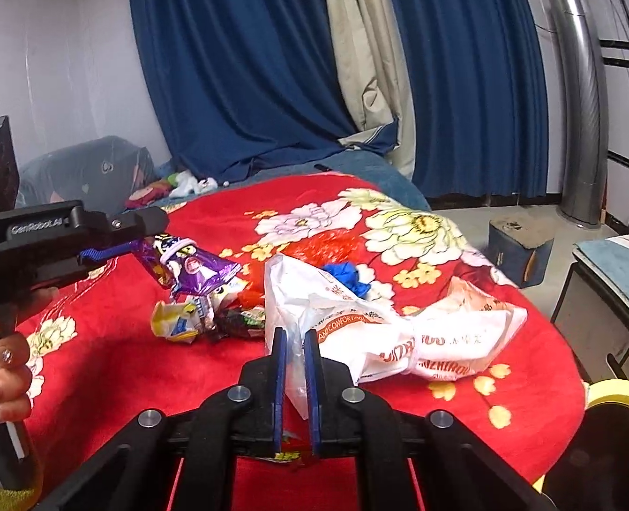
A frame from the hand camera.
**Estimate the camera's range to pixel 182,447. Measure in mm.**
Depth: 59 millimeters.

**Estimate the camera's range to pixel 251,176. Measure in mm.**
Depth: 1385 millimeters.

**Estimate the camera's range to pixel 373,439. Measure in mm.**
Depth: 60 millimeters.

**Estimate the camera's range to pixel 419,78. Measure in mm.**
Depth: 1442 millimeters.

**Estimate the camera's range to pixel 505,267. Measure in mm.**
Depth: 1083 millimeters.

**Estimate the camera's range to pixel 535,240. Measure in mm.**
Depth: 957 millimeters.

